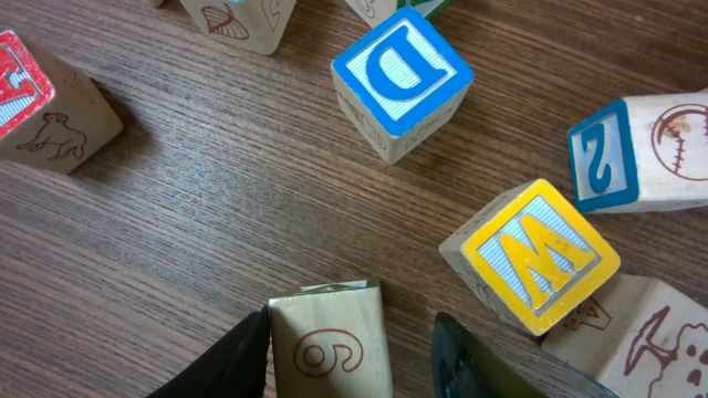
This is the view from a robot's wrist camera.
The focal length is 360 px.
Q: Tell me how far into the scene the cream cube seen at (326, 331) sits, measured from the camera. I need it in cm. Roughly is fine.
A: I'd say 9 cm.
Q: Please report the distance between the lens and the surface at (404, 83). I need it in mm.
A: That's 101 mm.
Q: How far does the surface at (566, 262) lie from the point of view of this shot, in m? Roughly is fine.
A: Its depth is about 0.09 m.
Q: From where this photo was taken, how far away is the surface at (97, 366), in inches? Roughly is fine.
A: About 5 in from the camera.
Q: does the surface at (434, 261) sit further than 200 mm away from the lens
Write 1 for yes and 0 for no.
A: 0
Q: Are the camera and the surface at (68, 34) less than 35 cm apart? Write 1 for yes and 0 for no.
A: 1
